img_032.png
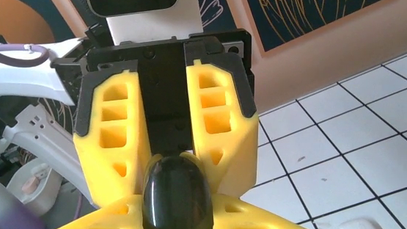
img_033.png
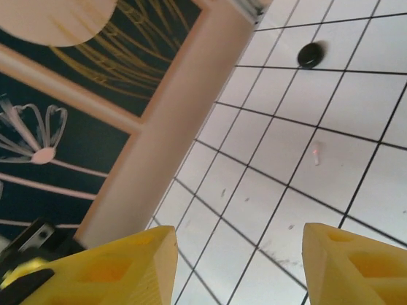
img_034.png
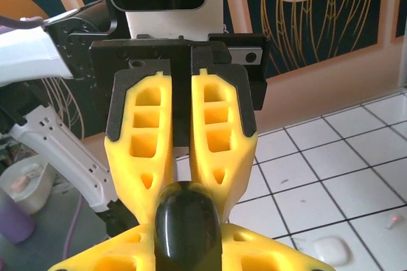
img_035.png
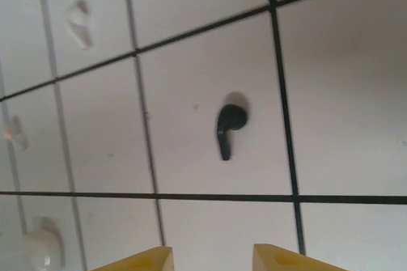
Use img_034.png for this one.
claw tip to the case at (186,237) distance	2 cm.
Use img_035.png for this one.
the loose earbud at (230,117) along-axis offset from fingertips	10 cm.
